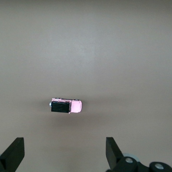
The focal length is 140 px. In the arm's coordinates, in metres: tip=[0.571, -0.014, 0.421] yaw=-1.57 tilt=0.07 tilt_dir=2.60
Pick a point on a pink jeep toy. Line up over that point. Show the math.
Pink jeep toy: pixel (66, 106)
Going straight down, the gripper lands at: (75, 87)
Gap right in the image ~ -0.037 m
Gap up in the image ~ -0.068 m
Image right, in the arm's axes = (cos(yaw), sin(yaw)) = (cos(-1.57), sin(-1.57)) = (0.001, -1.000)
Image up, in the arm's axes = (-sin(yaw), cos(yaw)) = (1.000, 0.001)
Move = gap right * image right + gap up * image up = -0.037 * (0.001, -1.000) + (-0.068) * (1.000, 0.001) = (-0.068, 0.037) m
Goal = tip + move = (0.571, -0.014) + (-0.068, 0.037) = (0.503, 0.023) m
Length of the move = sqrt((-0.068)**2 + 0.037**2) = 0.077 m
Lined up already (within 0.02 m)? 0.077 >= 0.02, so no
